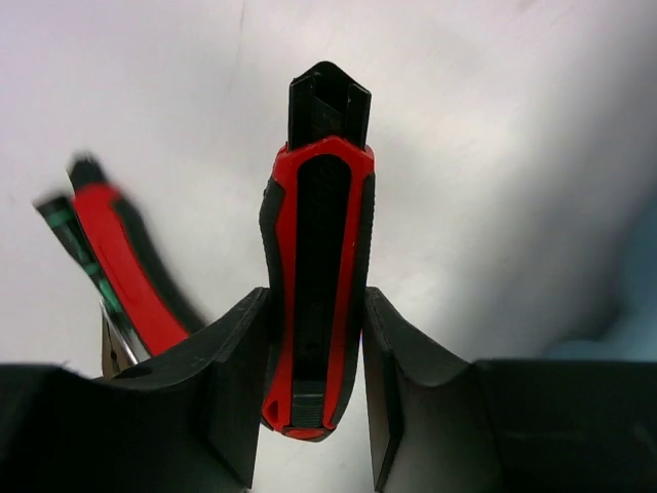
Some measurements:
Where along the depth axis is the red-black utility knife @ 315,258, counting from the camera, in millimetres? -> 120 mm
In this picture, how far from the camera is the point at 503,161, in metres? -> 0.217 m
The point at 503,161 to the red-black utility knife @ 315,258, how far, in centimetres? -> 14.7 cm
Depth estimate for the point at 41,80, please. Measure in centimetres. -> 22.2 cm
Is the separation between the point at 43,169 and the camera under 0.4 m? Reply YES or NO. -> YES
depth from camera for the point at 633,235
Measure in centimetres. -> 22.2 cm
